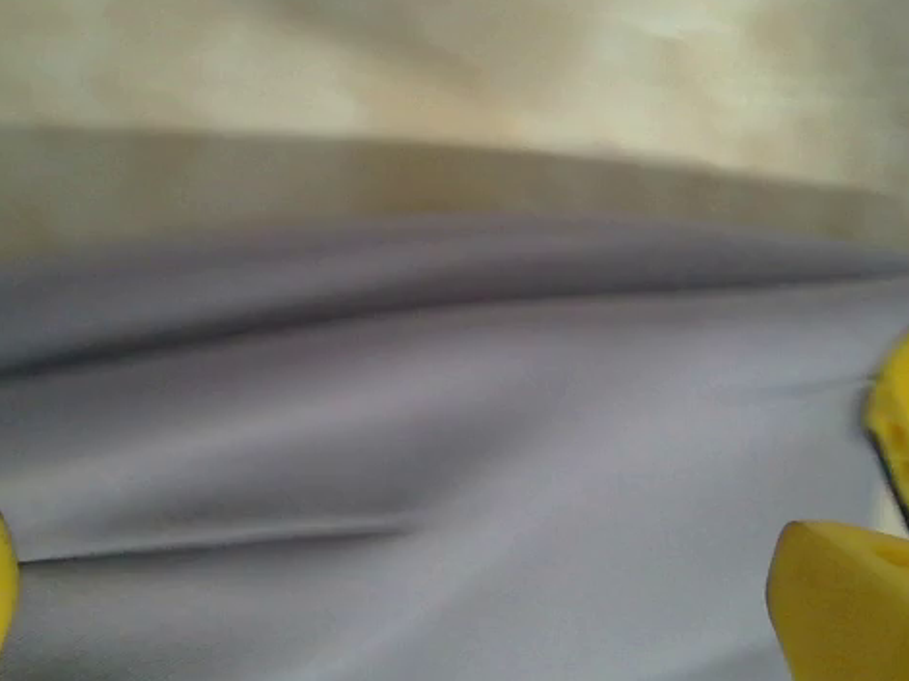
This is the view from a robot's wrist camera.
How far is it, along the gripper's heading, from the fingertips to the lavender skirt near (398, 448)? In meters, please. Around 0.036 meters forward.
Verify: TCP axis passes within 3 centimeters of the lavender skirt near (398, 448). yes
